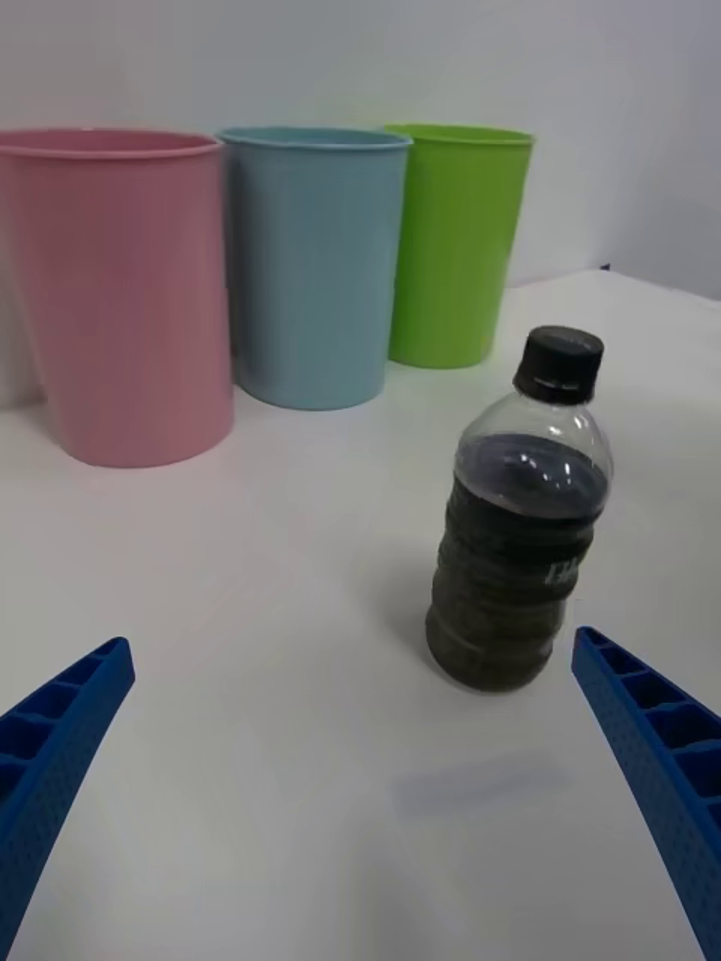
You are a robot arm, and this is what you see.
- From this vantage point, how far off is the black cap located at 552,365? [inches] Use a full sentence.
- The z-distance from the camera to the black cap located at 552,365 is 8.9 inches.
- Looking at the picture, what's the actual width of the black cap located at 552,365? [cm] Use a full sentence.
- The black cap located at 552,365 is approximately 2.8 centimetres in width.
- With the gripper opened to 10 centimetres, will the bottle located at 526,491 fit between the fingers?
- yes
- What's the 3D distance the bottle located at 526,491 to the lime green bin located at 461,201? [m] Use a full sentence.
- In the real scene, the bottle located at 526,491 and the lime green bin located at 461,201 are separated by 0.413 metres, point to point.
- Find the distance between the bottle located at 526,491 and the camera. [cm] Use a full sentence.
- Measured from the camera, the bottle located at 526,491 is 23.8 centimetres away.
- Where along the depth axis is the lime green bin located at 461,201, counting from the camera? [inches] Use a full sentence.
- The camera sees the lime green bin located at 461,201 at a depth of 21.7 inches.
